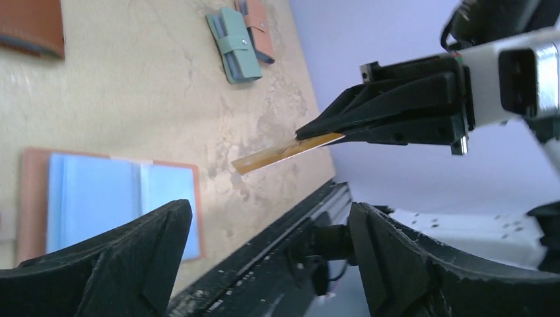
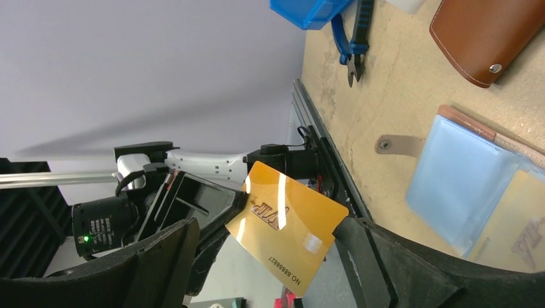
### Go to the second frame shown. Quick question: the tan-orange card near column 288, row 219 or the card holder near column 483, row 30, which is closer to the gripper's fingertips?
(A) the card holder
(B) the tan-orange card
B

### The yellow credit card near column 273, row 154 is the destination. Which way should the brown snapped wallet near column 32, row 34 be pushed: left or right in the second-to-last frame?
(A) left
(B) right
B

